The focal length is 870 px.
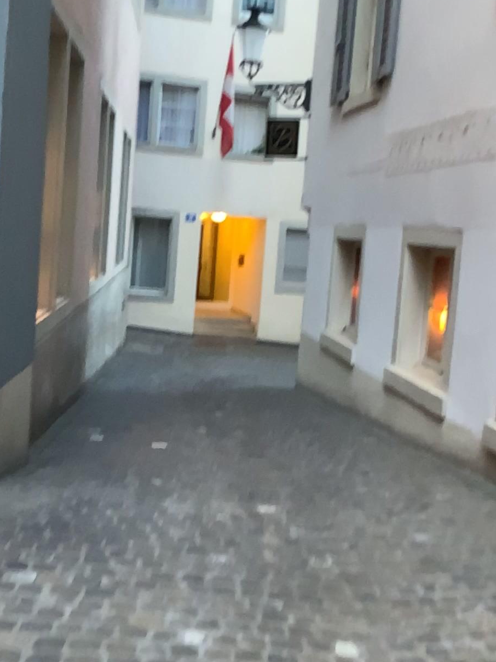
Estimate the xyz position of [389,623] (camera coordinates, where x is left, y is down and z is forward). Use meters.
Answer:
(-0.49, 1.00, 3.02)

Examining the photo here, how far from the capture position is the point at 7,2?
403 cm

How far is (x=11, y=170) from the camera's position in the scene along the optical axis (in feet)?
13.8

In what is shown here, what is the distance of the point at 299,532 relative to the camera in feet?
12.8

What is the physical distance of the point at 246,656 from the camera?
267 centimetres

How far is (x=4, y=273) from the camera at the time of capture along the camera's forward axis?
165 inches

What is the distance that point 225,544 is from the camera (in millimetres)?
3628

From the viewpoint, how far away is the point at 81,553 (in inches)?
131

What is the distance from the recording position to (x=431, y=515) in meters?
4.29

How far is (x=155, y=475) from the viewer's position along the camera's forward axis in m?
4.62
